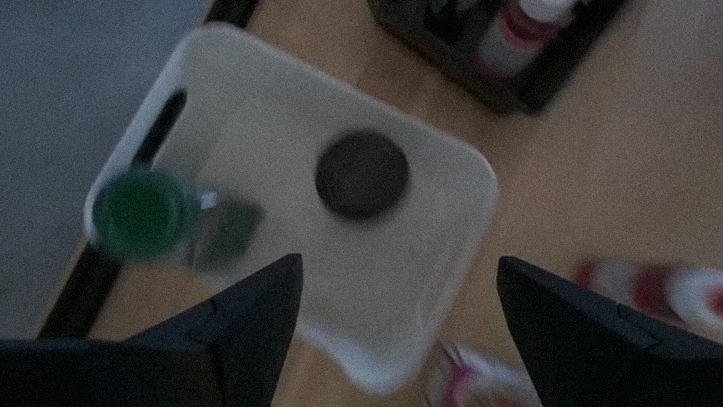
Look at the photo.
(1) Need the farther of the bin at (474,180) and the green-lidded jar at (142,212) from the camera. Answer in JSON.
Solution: {"estimate": "bin"}
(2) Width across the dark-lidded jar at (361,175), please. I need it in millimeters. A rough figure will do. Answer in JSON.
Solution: {"estimate_mm": 42}
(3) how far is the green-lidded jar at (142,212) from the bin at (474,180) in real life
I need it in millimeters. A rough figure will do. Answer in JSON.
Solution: {"estimate_mm": 171}
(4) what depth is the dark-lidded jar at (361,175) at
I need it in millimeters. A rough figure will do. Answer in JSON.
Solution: {"estimate_mm": 165}
